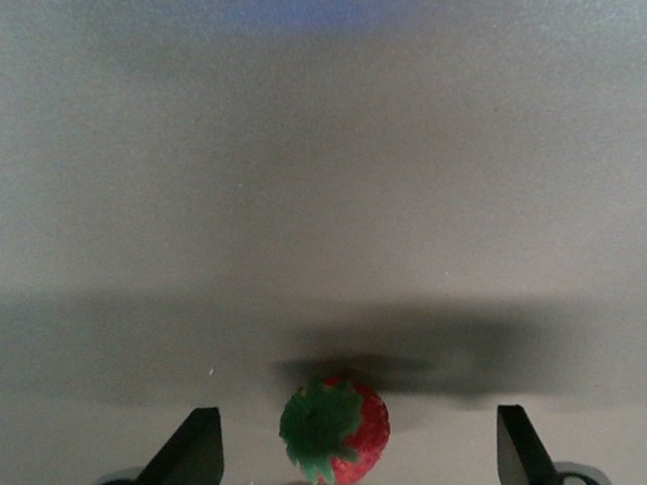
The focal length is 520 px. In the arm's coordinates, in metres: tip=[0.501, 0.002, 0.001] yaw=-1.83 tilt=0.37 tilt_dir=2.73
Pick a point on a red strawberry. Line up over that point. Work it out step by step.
Red strawberry: pixel (332, 429)
Spot straight below the gripper: (360, 420)
Offset right in the image ~ -0.007 m
Offset up in the image ~ 0.007 m
Image right, in the arm's axes = (cos(yaw), sin(yaw)) = (cos(-1.83), sin(-1.83)) = (-0.256, -0.967)
Image up, in the arm's axes = (-sin(yaw), cos(yaw)) = (0.967, -0.256)
Move = offset right * image right + offset up * image up = -0.007 * (-0.256, -0.967) + 0.007 * (0.967, -0.256) = (0.009, 0.005) m
Goal = tip + move = (0.501, 0.002) + (0.009, 0.005) = (0.510, 0.007) m
Distance to move = sqrt(0.009**2 + 0.005**2) = 0.010 m
Lined up already (within 0.02 m)? 0.010 < 0.02, so yes
